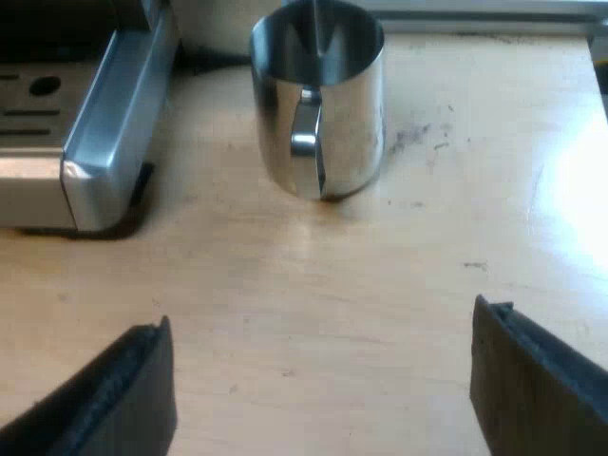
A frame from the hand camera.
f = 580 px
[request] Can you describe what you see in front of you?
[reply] I see a shiny metal jug with a handle on a light, marked tabletop, beside part of a metal appliance with a slotted tray, with my two dark gripper fingers in the foreground.
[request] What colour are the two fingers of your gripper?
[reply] Dark grey or black.
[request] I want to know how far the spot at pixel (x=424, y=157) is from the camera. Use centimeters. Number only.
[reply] 36.8
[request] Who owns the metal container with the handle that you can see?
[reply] I can't tell from the photo who owns it.
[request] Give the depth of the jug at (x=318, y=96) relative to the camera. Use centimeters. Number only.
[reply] 28.8
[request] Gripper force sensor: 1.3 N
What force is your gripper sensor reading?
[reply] My gripper force sensor is reading 1.3 N.
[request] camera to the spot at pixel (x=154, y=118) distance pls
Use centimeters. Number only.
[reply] 36.8
